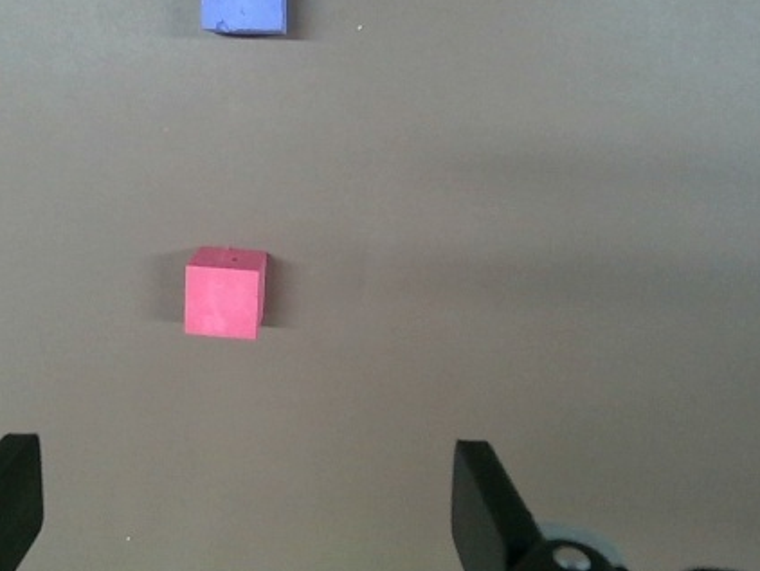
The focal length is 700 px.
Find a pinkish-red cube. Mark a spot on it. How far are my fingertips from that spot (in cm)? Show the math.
Where the fingertips would meet: at (248, 480), depth: about 16.4 cm
Pinkish-red cube: at (227, 292), depth: about 56.7 cm
Ahead = object depth - fingertip depth = 56.7 - 16.4 = 40.3 cm
Right of the fingertips: about -4.2 cm
Down from the fingertips: about -0.1 cm
Straight-line distance = sqrt(ahead^2 + right^2 + down^2) = sqrt(40.3^2 + (-4.2)^2 + (-0.1)^2) = 40.5 cm
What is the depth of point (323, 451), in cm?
65.5
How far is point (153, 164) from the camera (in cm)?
60.6
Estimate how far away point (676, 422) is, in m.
0.631
